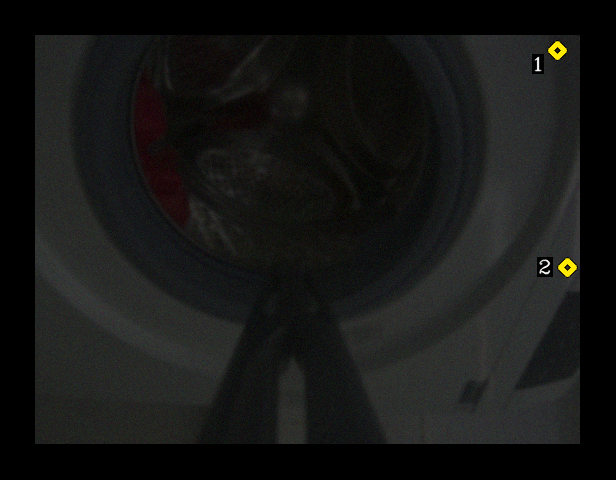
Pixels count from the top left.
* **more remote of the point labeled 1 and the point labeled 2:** The point labeled 2
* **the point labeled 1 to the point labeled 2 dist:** 0.192 metres
